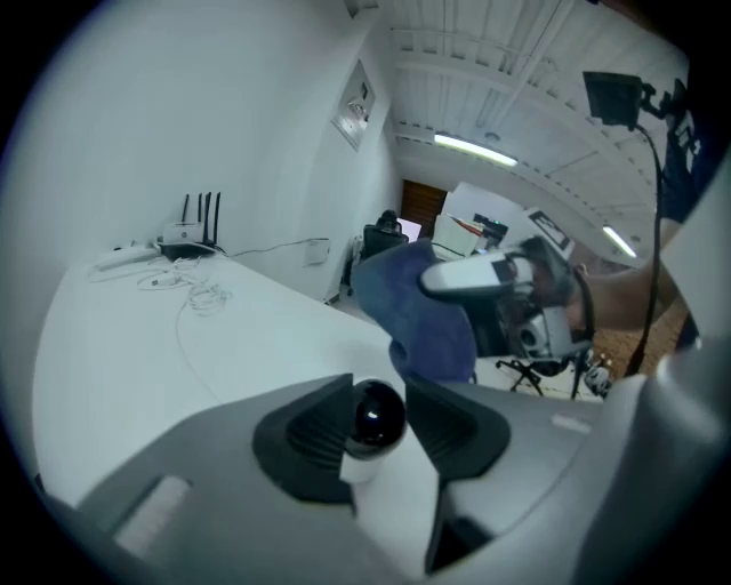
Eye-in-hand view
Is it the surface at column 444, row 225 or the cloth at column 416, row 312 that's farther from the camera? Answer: the surface at column 444, row 225
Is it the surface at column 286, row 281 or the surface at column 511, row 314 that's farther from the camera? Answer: the surface at column 286, row 281
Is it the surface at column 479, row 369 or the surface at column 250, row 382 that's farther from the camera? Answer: the surface at column 479, row 369
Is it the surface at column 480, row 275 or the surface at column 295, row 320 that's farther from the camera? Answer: the surface at column 295, row 320
